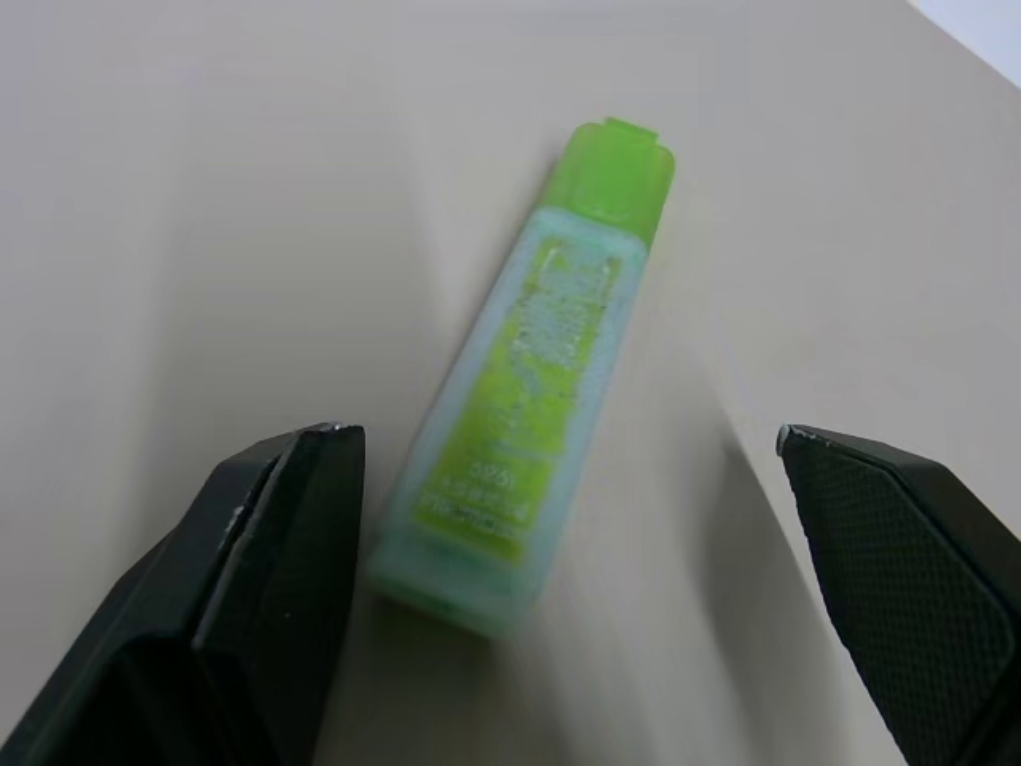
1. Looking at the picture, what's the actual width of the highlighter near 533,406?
around 0.025 m
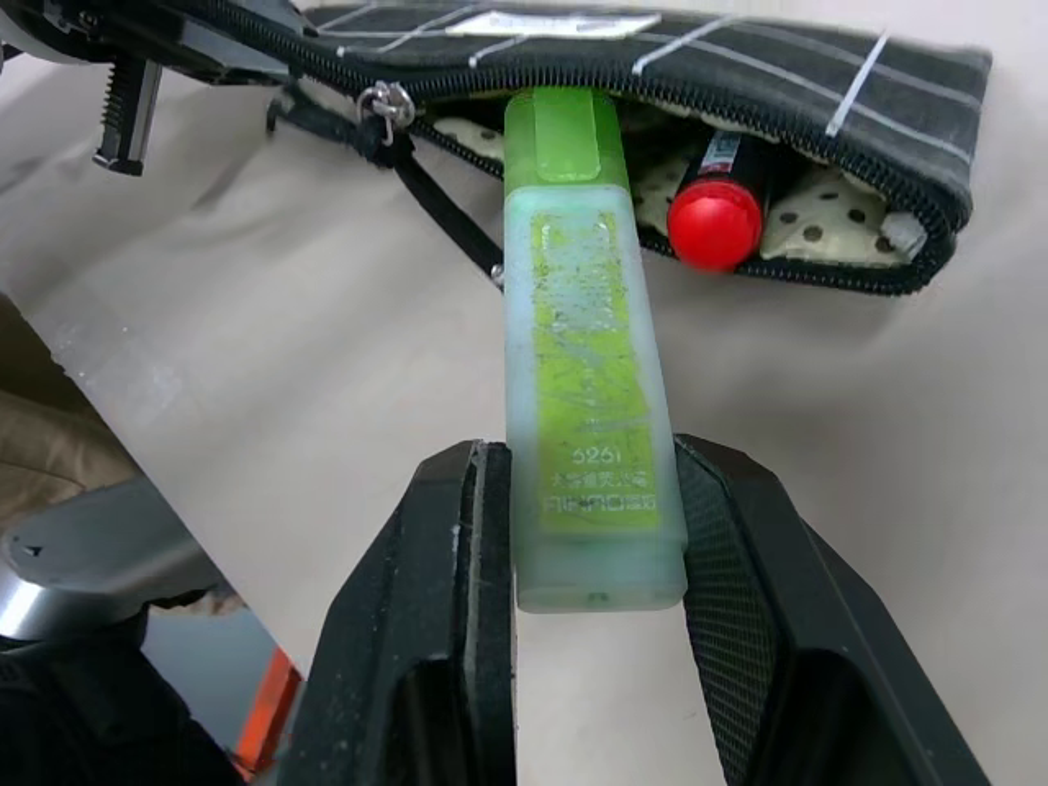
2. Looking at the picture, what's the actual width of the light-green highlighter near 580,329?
around 0.024 m
